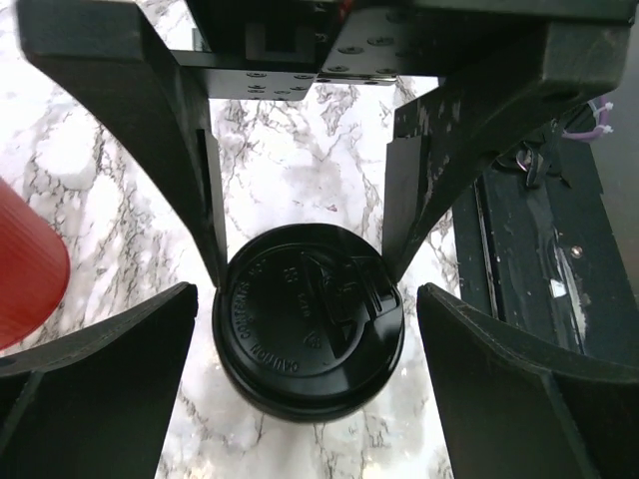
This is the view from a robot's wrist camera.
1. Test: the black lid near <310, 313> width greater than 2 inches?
Yes
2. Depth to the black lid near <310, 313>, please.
6.4 inches
